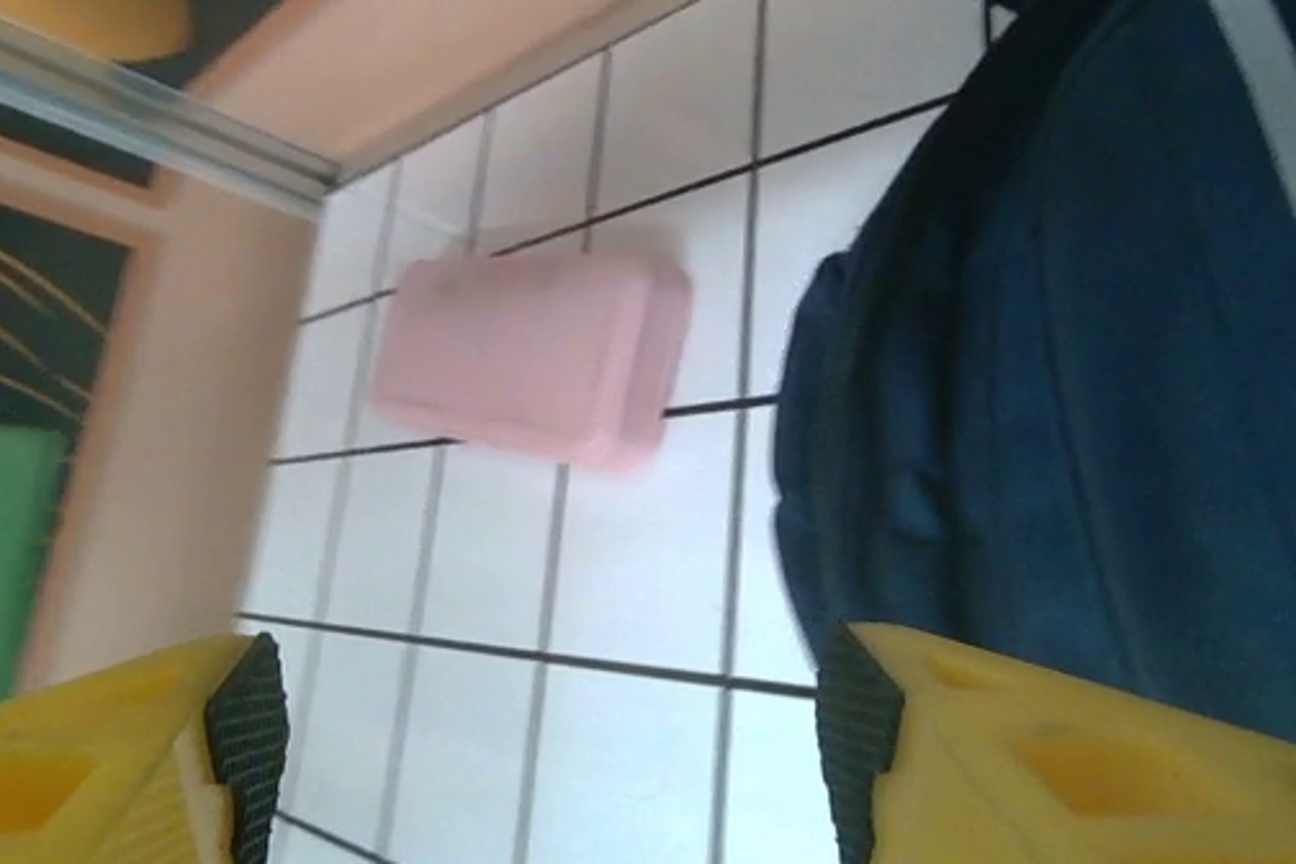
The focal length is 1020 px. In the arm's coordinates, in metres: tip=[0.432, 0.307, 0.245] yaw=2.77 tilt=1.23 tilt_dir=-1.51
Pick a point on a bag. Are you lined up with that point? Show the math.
Bag: pixel (1060, 433)
Where the gripper would land, going straight down: right of the picture
Offset right in the picture ≈ -0.008 m
Offset up in the picture ≈ 0.073 m
Picture right, in the arm's axes = (cos(yaw), sin(yaw)) = (cos(2.77), sin(2.77)) = (-0.932, 0.363)
Picture up, in the arm's axes = (-sin(yaw), cos(yaw)) = (-0.363, -0.932)
Move = offset right × picture right + offset up × picture up = -0.008 × (-0.932, 0.363) + 0.073 × (-0.363, -0.932) = (-0.019, -0.071) m
New position = tip + move = (0.432, 0.307) + (-0.019, -0.071) = (0.413, 0.236) m
Distance to move = √((-0.019)² + (-0.071)²) = 0.073 m
Lined up (within 0.02 m)? 0.073 ≥ 0.02, so no
